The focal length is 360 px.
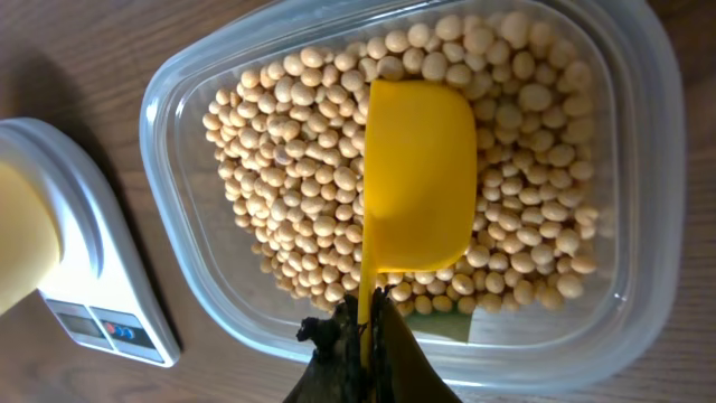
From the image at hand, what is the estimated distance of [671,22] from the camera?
0.384 ft

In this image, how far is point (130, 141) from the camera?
0.820 feet

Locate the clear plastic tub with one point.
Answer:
(179, 123)

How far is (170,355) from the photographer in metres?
0.30

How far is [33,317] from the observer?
0.44 meters

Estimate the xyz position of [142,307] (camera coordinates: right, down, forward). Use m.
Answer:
(-0.166, 0.084, 0.282)

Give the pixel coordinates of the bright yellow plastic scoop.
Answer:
[420,178]

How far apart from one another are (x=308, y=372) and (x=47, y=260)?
27.9cm

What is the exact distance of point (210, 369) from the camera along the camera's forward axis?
1.010ft

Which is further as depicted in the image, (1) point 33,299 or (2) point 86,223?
(1) point 33,299

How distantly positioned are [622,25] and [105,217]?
312 millimetres

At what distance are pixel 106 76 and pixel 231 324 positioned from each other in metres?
0.20

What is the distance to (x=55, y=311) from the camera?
13.92 inches

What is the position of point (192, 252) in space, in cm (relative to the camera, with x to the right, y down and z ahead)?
(-6.6, 2.2, 14.8)

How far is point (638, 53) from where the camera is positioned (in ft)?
0.39

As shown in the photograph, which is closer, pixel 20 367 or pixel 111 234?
pixel 111 234

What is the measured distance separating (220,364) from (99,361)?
0.20 meters

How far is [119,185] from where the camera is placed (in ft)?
0.89

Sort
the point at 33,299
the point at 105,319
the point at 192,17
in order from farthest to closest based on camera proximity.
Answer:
the point at 33,299, the point at 105,319, the point at 192,17
